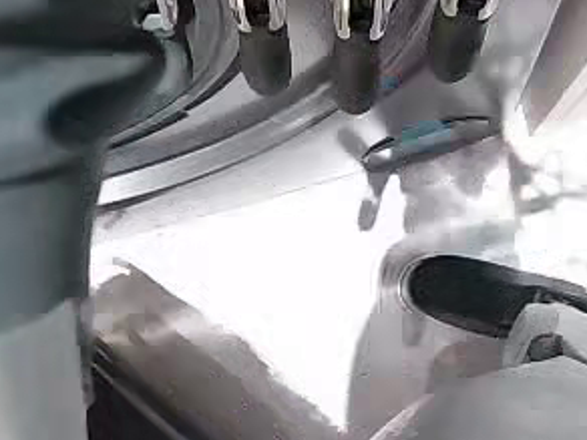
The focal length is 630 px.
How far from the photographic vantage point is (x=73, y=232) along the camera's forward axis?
0.228 ft

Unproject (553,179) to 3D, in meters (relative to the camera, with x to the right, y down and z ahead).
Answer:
(0.246, -0.037, 0.612)

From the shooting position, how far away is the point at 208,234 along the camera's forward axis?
66.6 centimetres

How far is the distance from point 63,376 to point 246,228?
1.906 feet

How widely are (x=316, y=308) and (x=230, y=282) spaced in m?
0.095

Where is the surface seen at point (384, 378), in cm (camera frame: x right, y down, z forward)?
(9.2, 16.0, 63.4)

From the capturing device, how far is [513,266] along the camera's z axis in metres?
0.611

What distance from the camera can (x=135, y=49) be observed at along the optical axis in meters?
0.062

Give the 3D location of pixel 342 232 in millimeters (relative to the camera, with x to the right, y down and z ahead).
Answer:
(50, 13, 646)

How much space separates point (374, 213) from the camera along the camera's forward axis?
2.110 feet

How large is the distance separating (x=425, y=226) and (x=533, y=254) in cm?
10.4

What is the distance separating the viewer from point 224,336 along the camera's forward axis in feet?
2.166

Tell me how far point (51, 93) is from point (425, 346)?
1.991ft

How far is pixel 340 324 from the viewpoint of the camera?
0.643 m

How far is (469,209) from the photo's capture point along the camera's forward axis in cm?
62.5

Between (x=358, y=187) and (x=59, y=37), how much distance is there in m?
0.596

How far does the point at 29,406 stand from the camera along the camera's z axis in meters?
0.078
